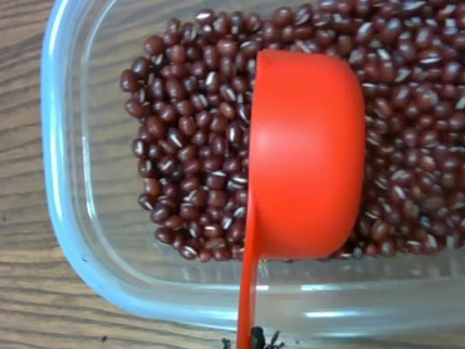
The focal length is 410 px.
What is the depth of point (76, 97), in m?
0.13
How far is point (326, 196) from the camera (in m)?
0.10
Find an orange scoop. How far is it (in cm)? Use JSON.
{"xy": [308, 121], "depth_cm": 10.0}
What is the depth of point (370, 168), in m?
0.15
